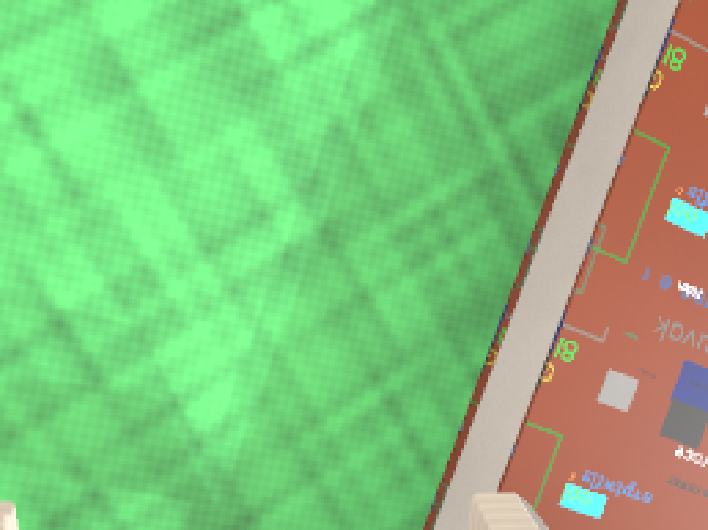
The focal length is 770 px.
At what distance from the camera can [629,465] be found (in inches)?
5.51

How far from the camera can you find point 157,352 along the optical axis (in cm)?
12.9

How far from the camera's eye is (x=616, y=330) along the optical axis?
0.138 m

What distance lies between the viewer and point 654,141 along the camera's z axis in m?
0.139

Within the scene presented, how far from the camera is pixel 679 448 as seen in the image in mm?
143

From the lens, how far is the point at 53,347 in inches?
4.84

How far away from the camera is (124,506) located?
0.127 m
